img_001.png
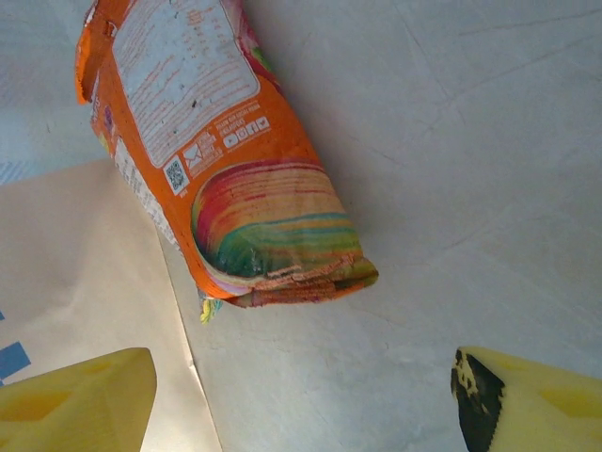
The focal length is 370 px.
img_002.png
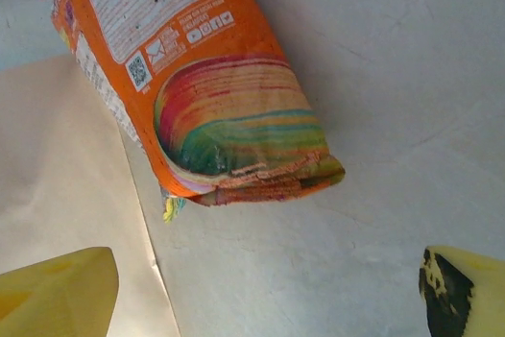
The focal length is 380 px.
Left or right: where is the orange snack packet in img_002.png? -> left
